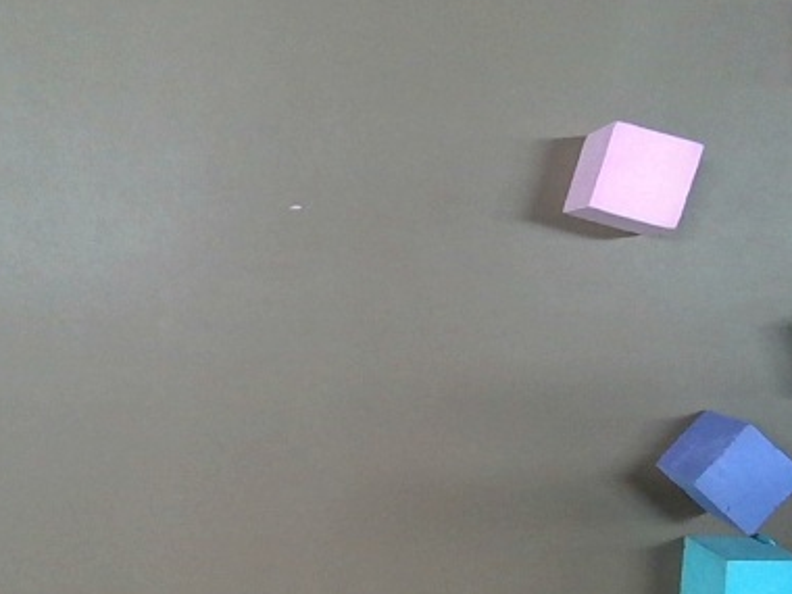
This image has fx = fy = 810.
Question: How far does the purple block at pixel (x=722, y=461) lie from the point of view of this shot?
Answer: The estimated depth of the purple block at pixel (x=722, y=461) from the camera is 57.1 cm.

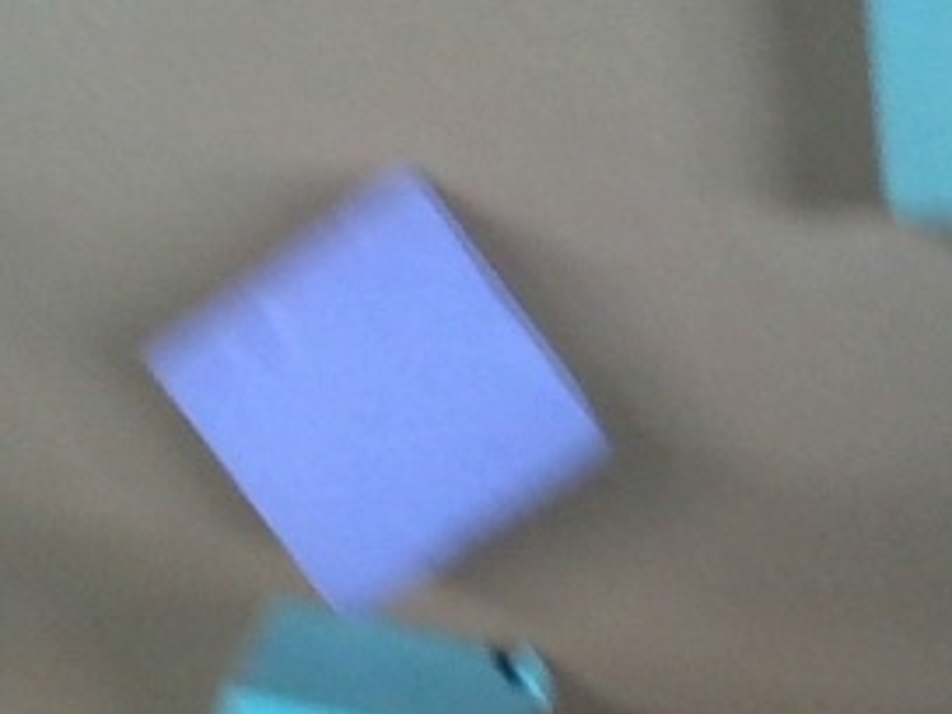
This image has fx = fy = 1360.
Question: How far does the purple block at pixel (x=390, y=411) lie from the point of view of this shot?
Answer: The estimated depth of the purple block at pixel (x=390, y=411) from the camera is 24.4 cm.

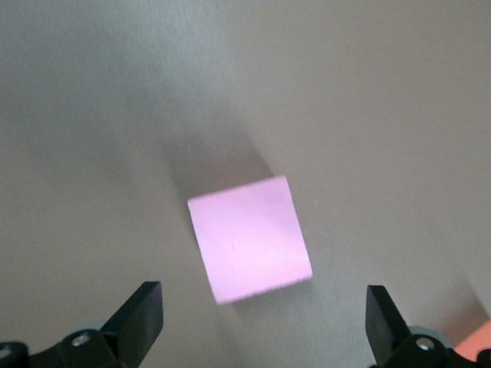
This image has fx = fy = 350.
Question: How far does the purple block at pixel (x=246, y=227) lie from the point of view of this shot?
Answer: The estimated depth of the purple block at pixel (x=246, y=227) from the camera is 20.4 cm.

